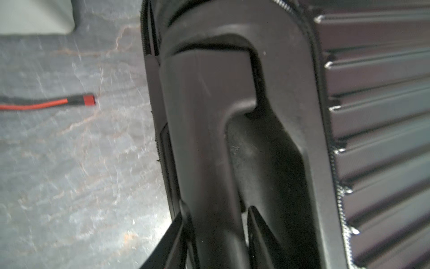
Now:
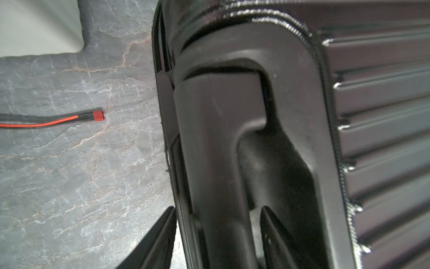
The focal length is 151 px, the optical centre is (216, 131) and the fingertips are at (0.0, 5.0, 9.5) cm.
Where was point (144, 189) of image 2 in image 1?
[136, 177]
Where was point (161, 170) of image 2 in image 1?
[154, 159]
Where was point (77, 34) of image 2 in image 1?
[67, 14]
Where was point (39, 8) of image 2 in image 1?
out of view
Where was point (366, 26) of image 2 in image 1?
[360, 3]
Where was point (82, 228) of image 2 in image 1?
[71, 215]
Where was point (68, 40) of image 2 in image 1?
[58, 20]
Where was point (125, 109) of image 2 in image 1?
[118, 95]
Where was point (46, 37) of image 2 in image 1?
[33, 14]
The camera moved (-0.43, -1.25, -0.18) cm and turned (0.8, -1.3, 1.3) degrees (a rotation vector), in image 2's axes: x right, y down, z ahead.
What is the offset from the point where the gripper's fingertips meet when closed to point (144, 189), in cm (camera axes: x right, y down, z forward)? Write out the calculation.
In image 1: (136, 177)
Lens distortion: small
With the camera's turn undone = (136, 177) rotated by (-0.8, 1.3, -1.3) degrees = (141, 181)
Shift in y = 181 - 189 = -8 px, too small to triangulate
Estimated depth: about 23.6 cm
Right of the camera: about -11.2 cm
Down from the camera: about 8.6 cm
From the fingertips = (right, down, depth) - fingertips = (-11.2, 8.6, 23.6) - (0.0, 5.0, 9.5) = (-11.2, 3.6, 14.1) cm
Is that point where the fingertips would close? no
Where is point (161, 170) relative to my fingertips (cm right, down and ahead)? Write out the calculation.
In image 1: (154, 159)
Lens distortion: small
With the camera's turn undone = (154, 159) rotated by (-0.8, 1.3, -1.3) degrees = (158, 162)
Shift in y = 162 - 170 = -8 px, too small to triangulate
Estimated depth: about 24.2 cm
Right of the camera: about -8.8 cm
Down from the camera: about 6.0 cm
From the fingertips = (right, down, depth) - fingertips = (-8.8, 6.0, 24.2) - (0.0, 5.0, 9.5) = (-8.8, 1.0, 14.7) cm
Is that point where the fingertips would close? no
